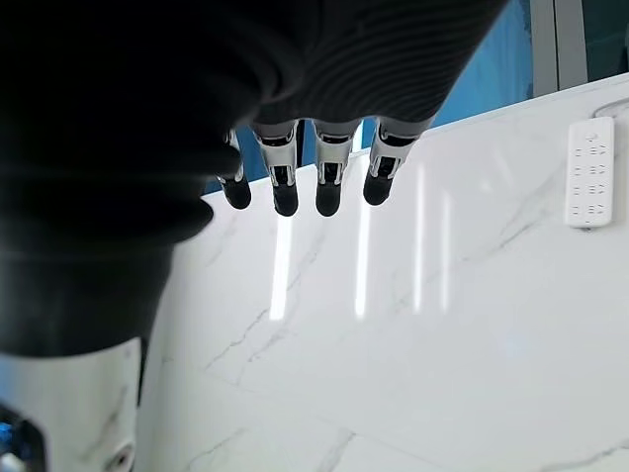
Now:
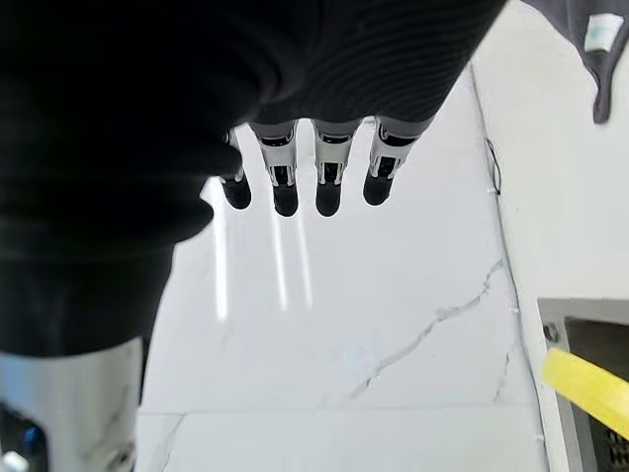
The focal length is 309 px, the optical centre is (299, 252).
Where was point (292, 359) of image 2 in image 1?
[442, 422]
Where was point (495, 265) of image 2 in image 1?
out of view
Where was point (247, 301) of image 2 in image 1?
[408, 359]
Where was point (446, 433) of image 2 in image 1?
out of view
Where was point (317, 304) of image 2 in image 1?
[475, 384]
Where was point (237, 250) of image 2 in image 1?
[404, 314]
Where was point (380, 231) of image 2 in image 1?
[553, 337]
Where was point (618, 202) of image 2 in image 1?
out of view
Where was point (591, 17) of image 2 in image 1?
out of view
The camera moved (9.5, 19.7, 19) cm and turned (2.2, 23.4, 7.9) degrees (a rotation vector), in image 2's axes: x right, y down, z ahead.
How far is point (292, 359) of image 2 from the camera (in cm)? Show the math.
Match in image 1: (442, 422)
Lens distortion: small
Without the rotation = (442, 422) rotated by (-2.2, -23.4, -7.9) degrees = (329, 407)
Parallax in y = 407 − 359 = 48 px
Pixels from centre = 407 − 252 = 155 px
Depth = (focal length × move down − pixels from centre × move ahead) / parallax = (309 × 19.7 − 155 × 19) / 48 = (6087.3 − 2945) / 48 = 3142.3 / 48 = 65.5 cm
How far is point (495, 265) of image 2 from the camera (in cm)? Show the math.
Match in image 1: out of view, so can't triangulate
Estimated depth ≈ 56.3 cm
